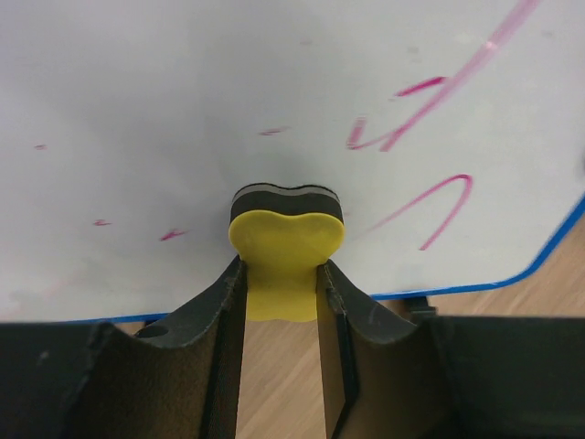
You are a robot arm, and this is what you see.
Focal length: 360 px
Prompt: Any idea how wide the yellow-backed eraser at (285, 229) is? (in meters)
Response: Approximately 0.033m

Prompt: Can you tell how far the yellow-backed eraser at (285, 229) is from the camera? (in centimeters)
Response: Approximately 12.0cm

